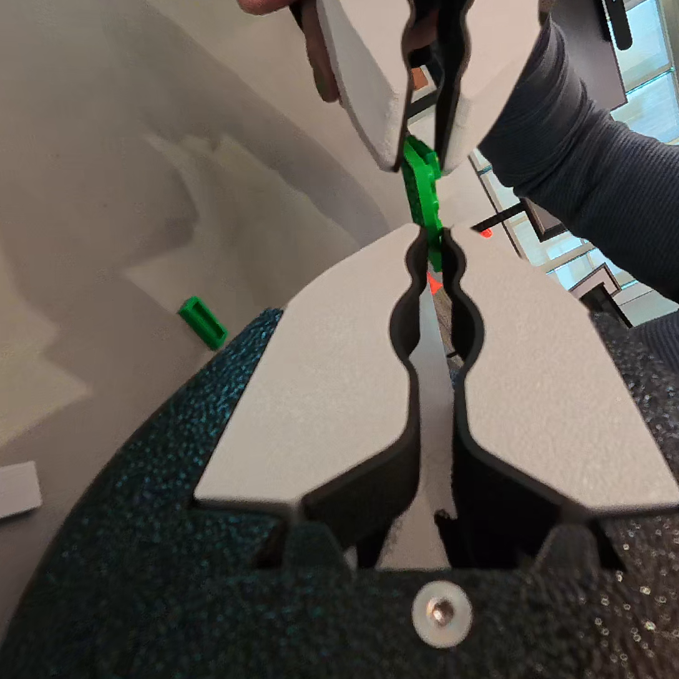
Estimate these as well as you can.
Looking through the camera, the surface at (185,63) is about 0.23 meters away.
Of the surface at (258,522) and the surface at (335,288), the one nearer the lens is the surface at (258,522).
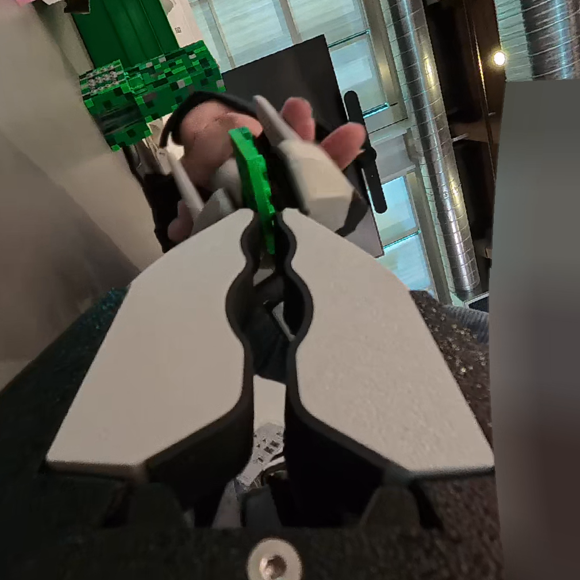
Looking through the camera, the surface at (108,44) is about 0.64 meters away.
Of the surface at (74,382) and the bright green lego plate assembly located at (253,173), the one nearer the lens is the surface at (74,382).
